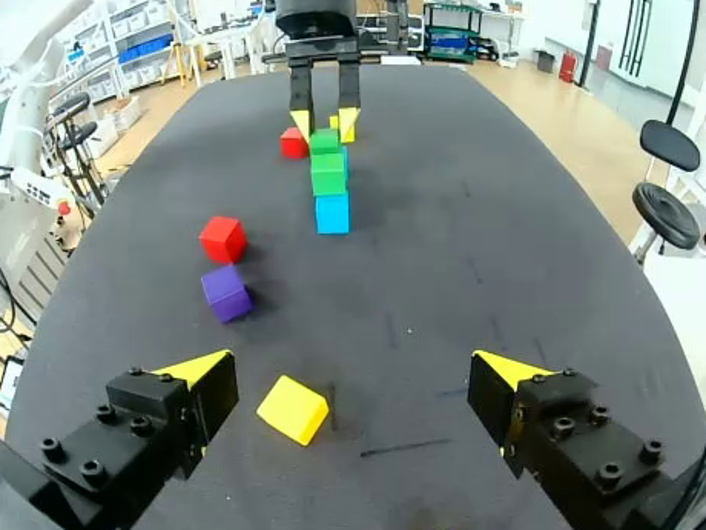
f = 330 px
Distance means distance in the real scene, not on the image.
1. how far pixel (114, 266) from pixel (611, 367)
49.2 cm.
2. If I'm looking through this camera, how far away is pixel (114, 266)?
28.9 cm.
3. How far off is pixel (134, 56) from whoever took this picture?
289.9 cm.
